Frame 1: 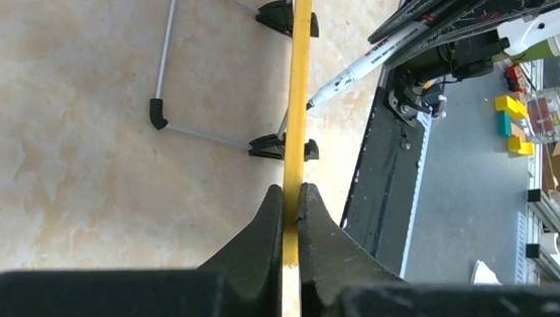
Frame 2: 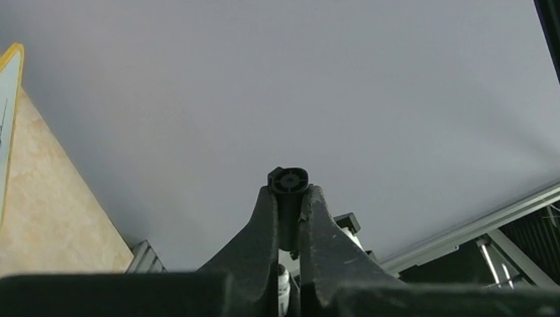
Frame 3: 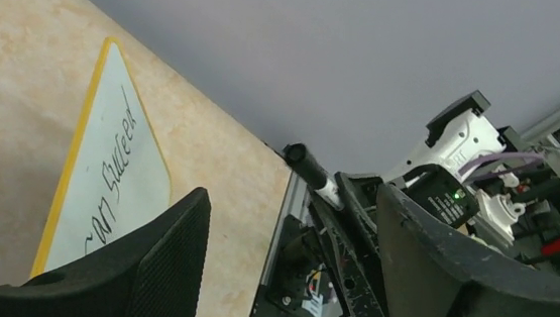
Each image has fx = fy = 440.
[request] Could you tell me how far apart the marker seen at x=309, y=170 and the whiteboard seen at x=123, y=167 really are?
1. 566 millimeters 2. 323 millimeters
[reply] 2. 323 millimeters
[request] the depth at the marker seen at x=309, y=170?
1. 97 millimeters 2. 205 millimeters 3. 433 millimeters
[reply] 2. 205 millimeters
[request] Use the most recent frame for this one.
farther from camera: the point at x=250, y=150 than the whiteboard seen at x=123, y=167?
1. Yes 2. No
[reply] 1. Yes
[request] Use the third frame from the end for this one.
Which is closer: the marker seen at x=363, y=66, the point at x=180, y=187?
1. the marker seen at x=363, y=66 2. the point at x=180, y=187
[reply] 1. the marker seen at x=363, y=66
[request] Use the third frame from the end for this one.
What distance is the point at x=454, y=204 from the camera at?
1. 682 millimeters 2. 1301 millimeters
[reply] 1. 682 millimeters
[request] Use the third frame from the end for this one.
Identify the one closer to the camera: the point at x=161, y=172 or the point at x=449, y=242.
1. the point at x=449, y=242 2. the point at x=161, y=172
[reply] 2. the point at x=161, y=172
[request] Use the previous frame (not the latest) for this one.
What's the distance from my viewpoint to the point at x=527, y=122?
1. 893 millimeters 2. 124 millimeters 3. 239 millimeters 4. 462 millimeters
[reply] 1. 893 millimeters
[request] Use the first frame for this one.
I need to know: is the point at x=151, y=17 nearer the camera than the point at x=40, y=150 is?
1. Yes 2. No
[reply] 2. No
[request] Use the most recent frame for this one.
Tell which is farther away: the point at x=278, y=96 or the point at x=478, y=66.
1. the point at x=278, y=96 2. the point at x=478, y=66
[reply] 1. the point at x=278, y=96
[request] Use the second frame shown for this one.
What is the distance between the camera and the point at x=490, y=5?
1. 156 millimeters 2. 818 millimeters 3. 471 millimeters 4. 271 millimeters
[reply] 2. 818 millimeters
